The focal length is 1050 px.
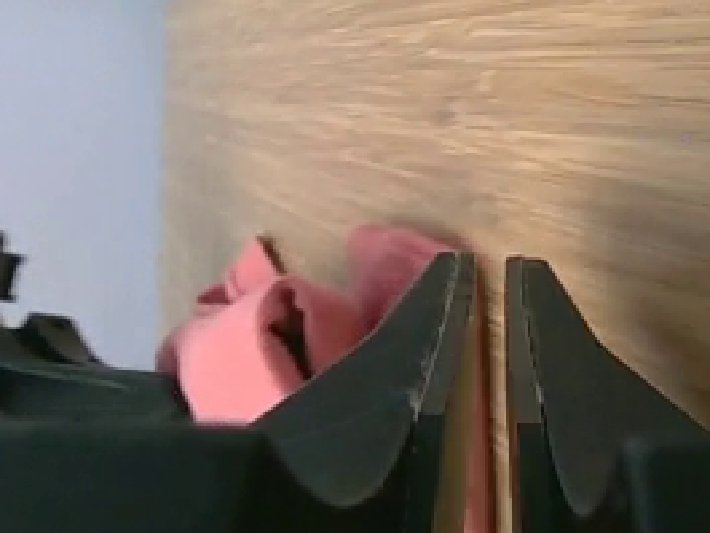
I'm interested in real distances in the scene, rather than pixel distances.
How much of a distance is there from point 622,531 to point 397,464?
0.038 meters

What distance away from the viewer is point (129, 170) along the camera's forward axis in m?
0.753

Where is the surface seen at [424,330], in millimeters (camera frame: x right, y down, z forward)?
(8, 7, 114)

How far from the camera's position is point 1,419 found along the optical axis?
1.391ft

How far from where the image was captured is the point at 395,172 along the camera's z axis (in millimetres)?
237

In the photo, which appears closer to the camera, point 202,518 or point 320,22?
point 202,518

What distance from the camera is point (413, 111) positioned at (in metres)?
0.224

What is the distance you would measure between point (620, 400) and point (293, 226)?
24.9 centimetres

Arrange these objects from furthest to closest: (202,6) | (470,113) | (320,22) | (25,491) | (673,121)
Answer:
(202,6), (320,22), (470,113), (673,121), (25,491)

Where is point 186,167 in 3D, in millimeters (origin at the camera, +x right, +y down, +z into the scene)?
(-88, -53, 569)

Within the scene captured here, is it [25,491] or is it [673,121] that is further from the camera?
[673,121]

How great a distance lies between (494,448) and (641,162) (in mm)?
69

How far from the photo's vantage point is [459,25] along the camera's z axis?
7.74 inches

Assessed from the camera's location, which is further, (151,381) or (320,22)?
(151,381)

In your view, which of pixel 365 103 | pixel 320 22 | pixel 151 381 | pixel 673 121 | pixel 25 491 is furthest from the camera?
pixel 151 381

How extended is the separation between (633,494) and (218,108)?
0.443 meters

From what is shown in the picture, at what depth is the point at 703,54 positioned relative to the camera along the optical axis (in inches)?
4.77

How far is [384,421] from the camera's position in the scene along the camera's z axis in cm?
8.9

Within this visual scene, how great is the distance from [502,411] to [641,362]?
0.050 metres

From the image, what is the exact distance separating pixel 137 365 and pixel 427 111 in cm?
59.7

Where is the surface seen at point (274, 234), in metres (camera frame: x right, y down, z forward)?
(-0.026, -0.011, 0.362)

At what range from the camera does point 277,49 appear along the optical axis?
0.355m

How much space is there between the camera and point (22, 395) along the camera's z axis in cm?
41.9
